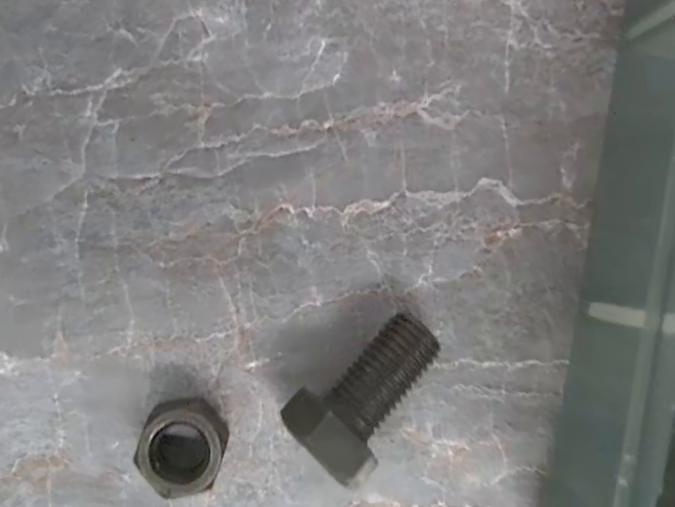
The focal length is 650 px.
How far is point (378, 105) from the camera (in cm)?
17.0
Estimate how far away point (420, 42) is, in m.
0.169
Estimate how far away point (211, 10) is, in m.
0.165
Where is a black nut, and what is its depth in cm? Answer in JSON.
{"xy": [184, 433], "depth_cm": 16.3}
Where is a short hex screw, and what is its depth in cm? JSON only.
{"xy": [334, 425], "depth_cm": 15.1}
